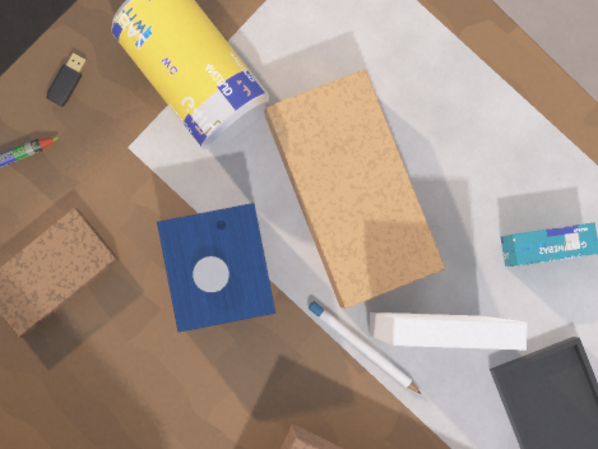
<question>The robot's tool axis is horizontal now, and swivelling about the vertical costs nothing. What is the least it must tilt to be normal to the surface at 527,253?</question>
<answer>90 deg</answer>
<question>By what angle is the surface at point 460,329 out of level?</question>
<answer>0 deg</answer>
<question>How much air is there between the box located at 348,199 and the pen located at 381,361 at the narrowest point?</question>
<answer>0.009m</answer>
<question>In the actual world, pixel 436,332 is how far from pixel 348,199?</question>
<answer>0.131m</answer>
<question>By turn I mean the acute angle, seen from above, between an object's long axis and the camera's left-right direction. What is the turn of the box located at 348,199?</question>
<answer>68 deg</answer>
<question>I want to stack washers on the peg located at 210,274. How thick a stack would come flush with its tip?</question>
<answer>0.009m</answer>
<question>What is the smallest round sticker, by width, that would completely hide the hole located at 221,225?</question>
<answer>0.007m</answer>
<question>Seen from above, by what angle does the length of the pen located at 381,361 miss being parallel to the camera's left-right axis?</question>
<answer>39 deg</answer>
